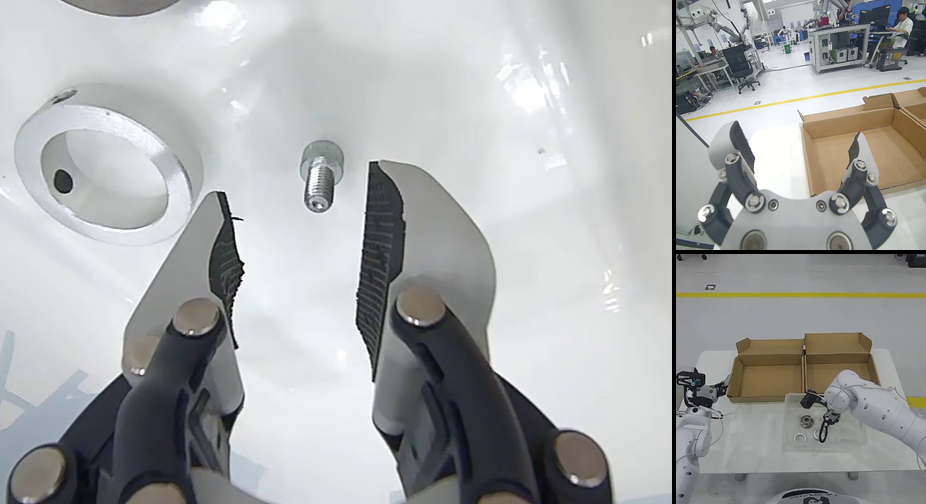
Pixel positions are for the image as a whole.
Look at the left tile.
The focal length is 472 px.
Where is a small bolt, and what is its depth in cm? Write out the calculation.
Location: (316, 173)
Opposite edges: (321, 140), (321, 212)
Span in pixels = 212 − 140 = 72 px
Actual span ≈ 2.1 cm
Distance from the camera = focal length × actual span / span in pixels = 472 × 2.1 / 72 = 13.8 cm
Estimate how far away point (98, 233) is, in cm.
15.3
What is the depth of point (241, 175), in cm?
14.8
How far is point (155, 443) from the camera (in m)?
0.066
